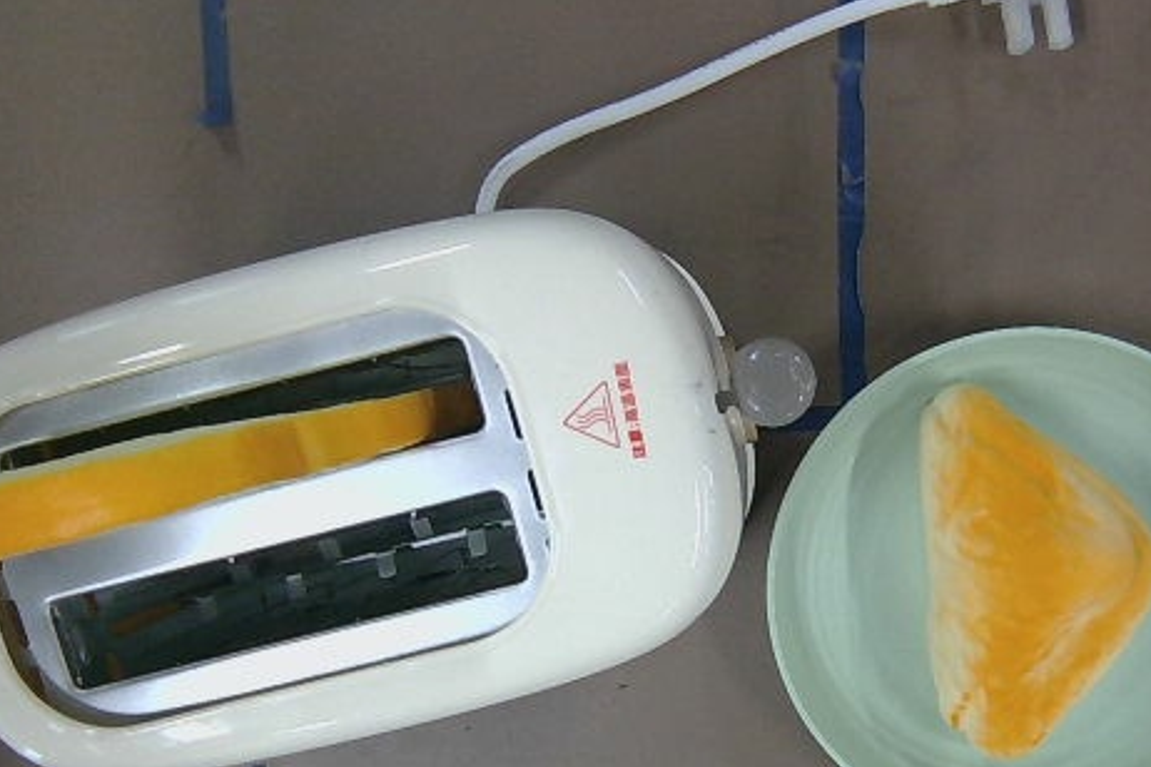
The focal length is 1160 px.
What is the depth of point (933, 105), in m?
0.433
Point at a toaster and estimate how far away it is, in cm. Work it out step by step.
Location: (611, 608)
Endpoints: (311, 249), (429, 720)
Size in pixels = sqrt((429 - 311)^2 + (720 - 249)^2) = 486 px
Real size: about 12.7 cm
Depth = focal length * real size / size in pixels = 1160 * 12.7 / 486 = 30.3 cm
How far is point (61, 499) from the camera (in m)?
0.225
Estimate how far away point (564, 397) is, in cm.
29.5
